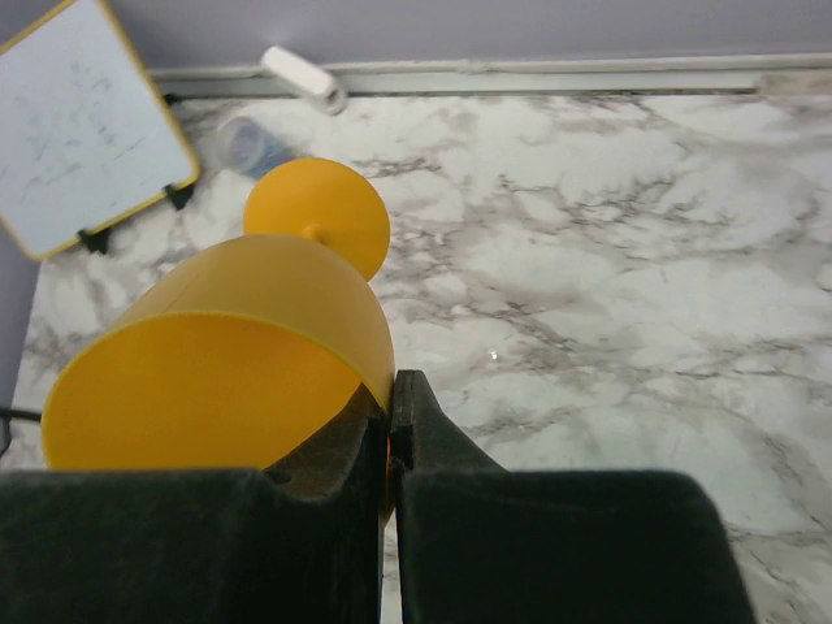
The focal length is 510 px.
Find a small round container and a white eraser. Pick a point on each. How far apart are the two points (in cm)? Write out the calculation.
Small round container: at (250, 148), depth ≈ 53.8 cm
White eraser: at (304, 78), depth ≈ 53.2 cm
Gap across the image ≈ 9.3 cm
Depth gap = 53.8 - 53.2 = 0.6 cm
Total distance = √(gap across the image² + depth gap²) = √(9.3² + 0.6²) = 9.3 cm
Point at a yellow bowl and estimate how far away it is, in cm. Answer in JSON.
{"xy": [255, 341], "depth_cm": 17.3}
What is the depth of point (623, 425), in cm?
42.0
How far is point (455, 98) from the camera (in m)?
0.508
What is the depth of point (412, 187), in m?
0.514
